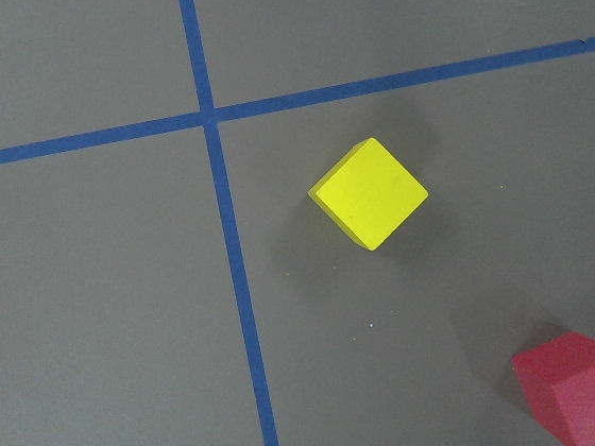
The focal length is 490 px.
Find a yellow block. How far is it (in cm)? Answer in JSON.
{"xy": [369, 193], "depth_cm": 29.5}
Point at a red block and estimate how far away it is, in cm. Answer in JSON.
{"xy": [556, 372], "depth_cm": 31.0}
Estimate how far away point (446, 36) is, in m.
0.343
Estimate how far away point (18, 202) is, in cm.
34.1
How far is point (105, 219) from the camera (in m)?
0.342
